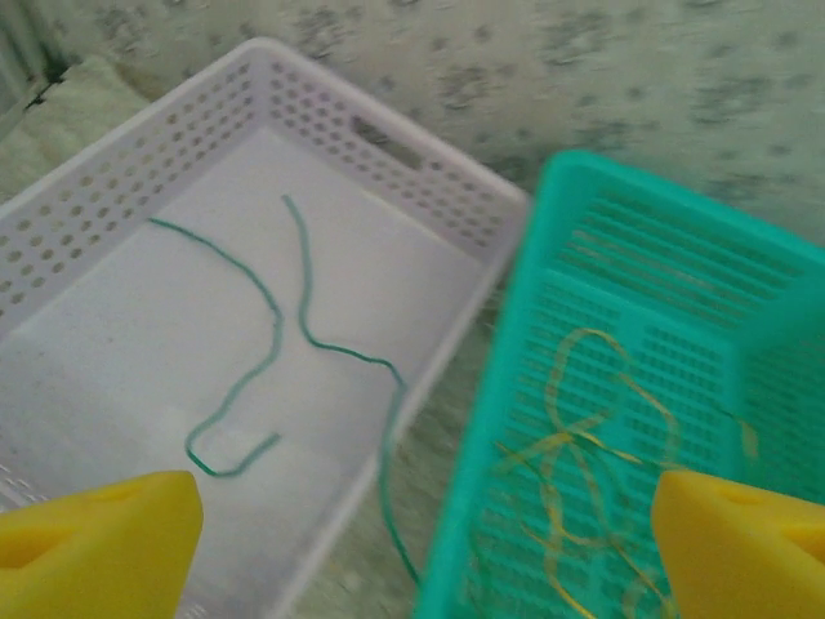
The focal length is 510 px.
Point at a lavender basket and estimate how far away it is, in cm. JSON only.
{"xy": [116, 219], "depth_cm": 35.4}
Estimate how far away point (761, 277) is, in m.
0.396
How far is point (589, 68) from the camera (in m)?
0.350
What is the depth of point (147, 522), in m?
0.078
